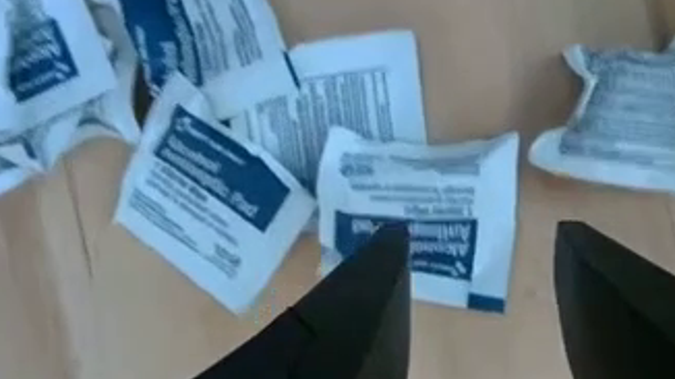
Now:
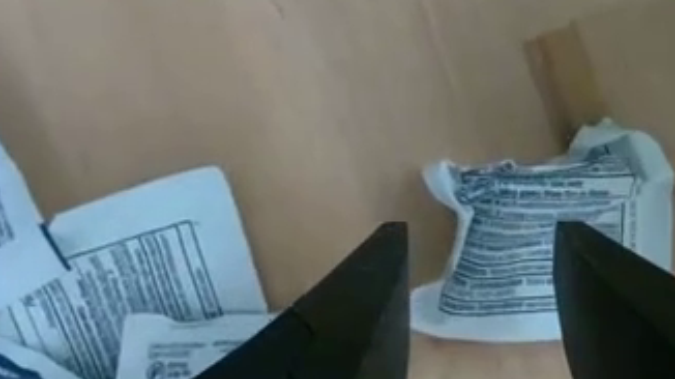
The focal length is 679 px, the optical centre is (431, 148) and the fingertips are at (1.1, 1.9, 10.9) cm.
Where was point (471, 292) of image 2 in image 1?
[585, 140]
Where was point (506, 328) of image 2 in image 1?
[605, 171]
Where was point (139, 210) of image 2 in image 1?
[349, 54]
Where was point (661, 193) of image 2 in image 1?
out of view
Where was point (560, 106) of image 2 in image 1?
[660, 20]
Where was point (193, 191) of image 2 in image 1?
[389, 46]
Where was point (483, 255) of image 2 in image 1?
[598, 113]
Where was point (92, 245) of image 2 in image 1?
[313, 73]
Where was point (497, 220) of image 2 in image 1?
[613, 89]
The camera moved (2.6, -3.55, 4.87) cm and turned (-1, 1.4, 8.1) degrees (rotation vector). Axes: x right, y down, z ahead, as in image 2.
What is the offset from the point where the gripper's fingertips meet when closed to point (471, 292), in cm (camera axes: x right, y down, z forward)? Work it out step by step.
Same point in image 1: (585, 140)
Lens distortion: small
Corrected for the turn = (585, 140) rotated by (1, -1.4, -8.1) degrees = (564, 108)
Parallax in y = 108 - 292 = -184 px
Pixels from centre = 108 - 148 = -40 px
Depth = (focal length · move down - pixels from centre · move ahead) / parallax = (679 · (-3.55) - (-40) · 4.87) / (-184) = (-2410.45 - (-194.8)) / (-184) = -2215.65 / (-184) = 12.0 cm
Right of the camera = (x - centre x) · depth / focal length = (471 - 431) · 12.0 / 679 = 0.7 cm
Down from the camera = (y - centre y) · depth / focal length = (292 - 148) · 12.0 / 679 = 2.5 cm
From the fingertips = (right, down, depth) - fingertips = (0.7, 2.5, 12.0) - (1.1, 1.9, 10.9) = (-0.4, 0.6, 1.1) cm
Between the fingers? maybe
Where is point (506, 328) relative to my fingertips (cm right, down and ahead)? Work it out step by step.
Same point in image 1: (605, 171)
Lens distortion: small
Corrected for the turn = (605, 171) rotated by (1, -1.4, -8.1) degrees = (588, 136)
Parallax in y = 136 - 328 = -192 px
Pixels from centre = 136 - 148 = -12 px
Depth = (focal length · move down - pixels from centre · move ahead) / parallax = (679 · (-3.55) - (-12) · 4.87) / (-192) = (-2410.45 - (-58.44)) / (-192) = -2352.01 / (-192) = 12.3 cm
Right of the camera = (x - centre x) · depth / focal length = (506 - 431) · 12.3 / 679 = 1.4 cm
Down from the camera = (y - centre y) · depth / focal length = (328 - 148) · 12.3 / 679 = 3.3 cm
From the fingertips = (right, down, depth) - fingertips = (1.4, 3.3, 12.3) - (1.1, 1.9, 10.9) = (0.3, 1.4, 1.4) cm
Between the fingers? maybe
